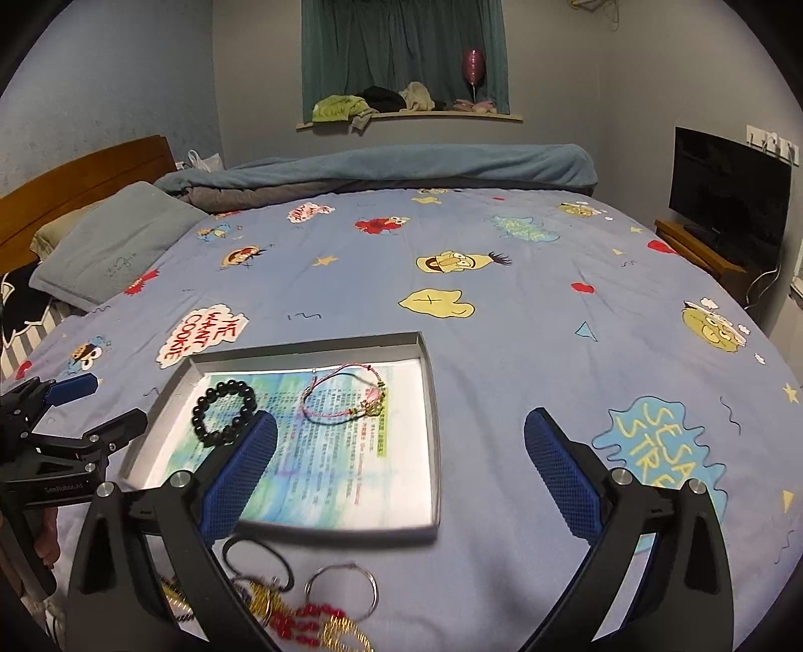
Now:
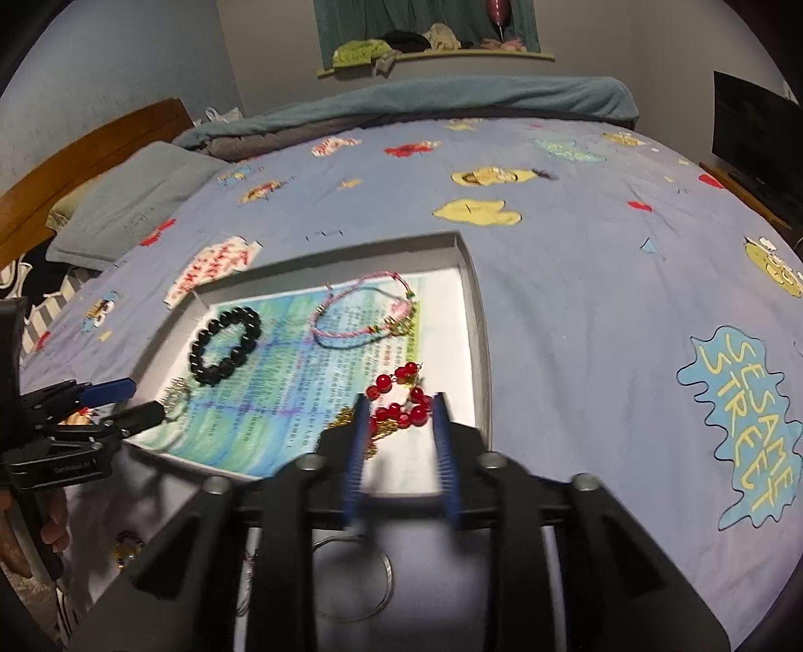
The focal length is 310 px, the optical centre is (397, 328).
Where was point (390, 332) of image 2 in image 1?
[365, 413]
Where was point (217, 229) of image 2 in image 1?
[201, 291]
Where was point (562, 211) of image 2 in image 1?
[510, 300]
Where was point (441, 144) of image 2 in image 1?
[409, 220]
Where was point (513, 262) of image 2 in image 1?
[464, 353]
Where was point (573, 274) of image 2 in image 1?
[512, 363]
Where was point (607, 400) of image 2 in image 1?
[531, 465]
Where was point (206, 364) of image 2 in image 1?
[209, 428]
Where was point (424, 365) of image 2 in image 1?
[392, 440]
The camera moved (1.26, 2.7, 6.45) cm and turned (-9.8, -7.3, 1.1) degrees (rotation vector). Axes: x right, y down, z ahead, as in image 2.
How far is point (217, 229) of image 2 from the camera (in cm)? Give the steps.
In image 1: (201, 291)
Lens distortion: too large to triangulate
Depth by eye ≈ 48.4 cm
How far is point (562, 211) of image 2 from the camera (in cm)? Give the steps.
In image 1: (510, 300)
Lens distortion: too large to triangulate
Depth by eye ≈ 29.7 cm
